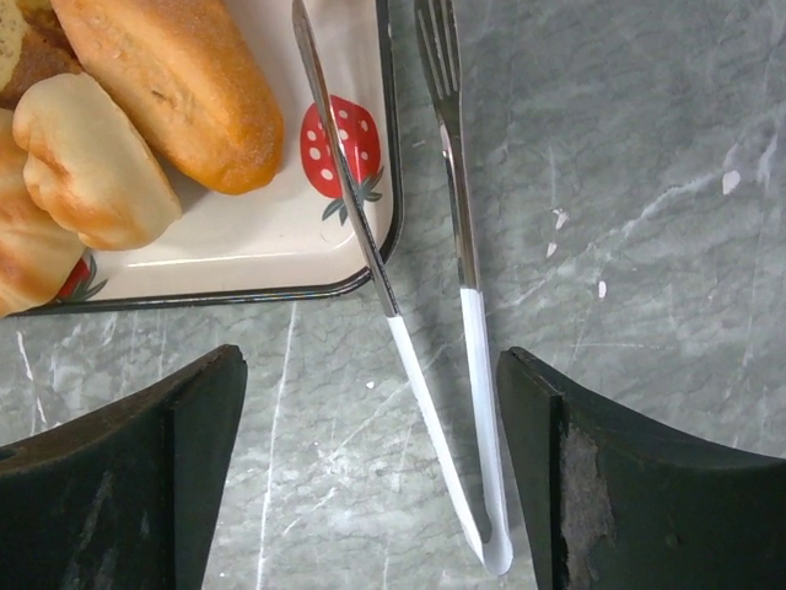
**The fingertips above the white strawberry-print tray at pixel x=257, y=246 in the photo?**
No.

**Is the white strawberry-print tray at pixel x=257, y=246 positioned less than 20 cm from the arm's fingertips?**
Yes.

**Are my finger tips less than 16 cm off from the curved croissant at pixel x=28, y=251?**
No.

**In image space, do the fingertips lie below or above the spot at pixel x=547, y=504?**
Above.

